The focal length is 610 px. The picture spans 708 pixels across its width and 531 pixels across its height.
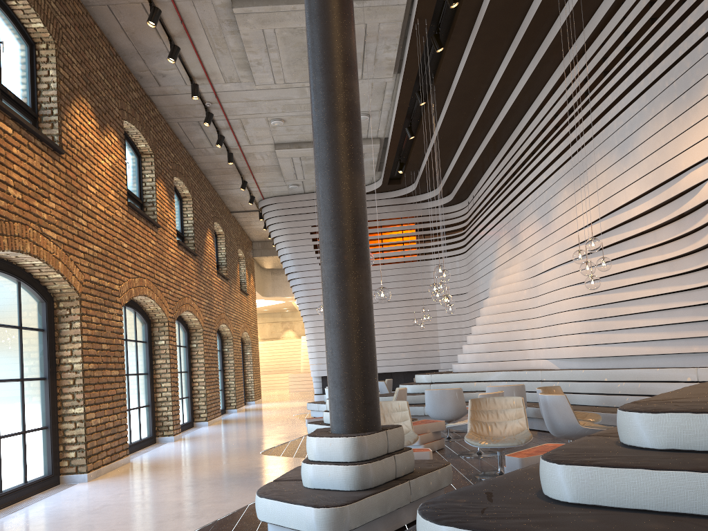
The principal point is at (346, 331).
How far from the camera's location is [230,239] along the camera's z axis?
1855 cm

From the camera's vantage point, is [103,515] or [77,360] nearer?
[103,515]

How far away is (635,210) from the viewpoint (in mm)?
7036

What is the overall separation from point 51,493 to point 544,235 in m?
7.98

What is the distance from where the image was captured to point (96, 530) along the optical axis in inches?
192

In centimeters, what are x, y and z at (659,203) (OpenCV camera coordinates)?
(334, -137, 652)

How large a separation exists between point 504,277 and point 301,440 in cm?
505

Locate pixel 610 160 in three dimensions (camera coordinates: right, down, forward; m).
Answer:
(3.23, -2.10, 7.46)

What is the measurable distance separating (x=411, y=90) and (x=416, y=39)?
172 cm

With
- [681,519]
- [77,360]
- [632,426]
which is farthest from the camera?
[77,360]

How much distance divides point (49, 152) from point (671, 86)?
659cm

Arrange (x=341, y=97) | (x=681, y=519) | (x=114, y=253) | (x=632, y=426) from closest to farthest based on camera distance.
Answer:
1. (x=681, y=519)
2. (x=632, y=426)
3. (x=341, y=97)
4. (x=114, y=253)

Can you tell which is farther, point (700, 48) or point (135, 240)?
point (135, 240)

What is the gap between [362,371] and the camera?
436 cm

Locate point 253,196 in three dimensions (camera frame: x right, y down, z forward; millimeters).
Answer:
(-2588, -3729, 16869)

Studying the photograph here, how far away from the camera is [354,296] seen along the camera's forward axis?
172 inches

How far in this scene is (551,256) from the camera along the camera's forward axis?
9689mm

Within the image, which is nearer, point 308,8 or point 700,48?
point 308,8

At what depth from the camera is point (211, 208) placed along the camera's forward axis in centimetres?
1583

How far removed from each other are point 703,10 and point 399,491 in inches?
199

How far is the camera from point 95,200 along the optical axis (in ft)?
26.4

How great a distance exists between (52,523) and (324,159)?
12.5ft

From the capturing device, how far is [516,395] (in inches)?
344
